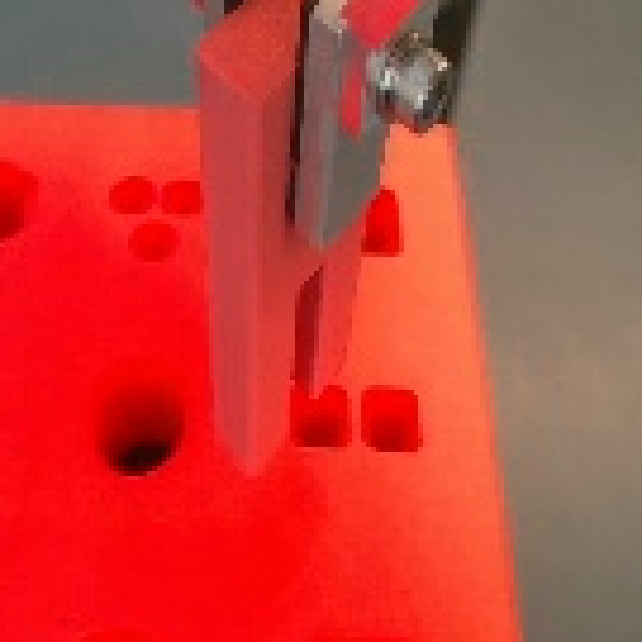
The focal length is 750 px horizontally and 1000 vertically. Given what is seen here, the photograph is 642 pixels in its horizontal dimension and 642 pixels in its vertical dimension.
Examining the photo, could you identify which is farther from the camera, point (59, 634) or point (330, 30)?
point (59, 634)

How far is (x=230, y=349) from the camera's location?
16.4 centimetres

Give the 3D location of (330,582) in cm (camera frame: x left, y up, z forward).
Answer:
(-0.3, -6.1, 23.3)

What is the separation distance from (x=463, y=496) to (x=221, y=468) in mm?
80

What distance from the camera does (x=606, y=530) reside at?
307 mm

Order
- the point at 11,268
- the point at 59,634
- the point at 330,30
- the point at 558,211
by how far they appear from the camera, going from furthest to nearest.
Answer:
the point at 558,211 → the point at 11,268 → the point at 59,634 → the point at 330,30

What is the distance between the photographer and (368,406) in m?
0.269

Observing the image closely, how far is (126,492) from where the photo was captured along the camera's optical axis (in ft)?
0.777

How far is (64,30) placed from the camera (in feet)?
1.318

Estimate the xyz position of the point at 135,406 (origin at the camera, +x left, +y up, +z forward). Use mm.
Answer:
(70, -24, 277)

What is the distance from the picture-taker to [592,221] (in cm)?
37.7

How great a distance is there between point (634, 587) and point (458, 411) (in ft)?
0.312

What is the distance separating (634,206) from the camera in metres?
0.384

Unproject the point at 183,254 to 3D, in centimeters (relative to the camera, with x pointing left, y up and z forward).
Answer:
(5.3, 1.9, 28.1)

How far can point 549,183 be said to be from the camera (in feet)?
1.265

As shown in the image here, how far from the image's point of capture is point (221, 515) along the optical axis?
0.237 metres

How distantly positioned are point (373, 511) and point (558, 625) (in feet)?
0.301

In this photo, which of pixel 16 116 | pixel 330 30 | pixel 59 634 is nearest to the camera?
pixel 330 30

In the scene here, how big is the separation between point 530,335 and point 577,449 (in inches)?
1.73

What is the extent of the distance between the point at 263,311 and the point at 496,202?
0.250m

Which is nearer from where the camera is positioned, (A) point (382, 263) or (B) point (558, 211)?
(A) point (382, 263)

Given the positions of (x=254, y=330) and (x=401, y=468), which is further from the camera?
(x=401, y=468)

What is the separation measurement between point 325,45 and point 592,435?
0.249 metres
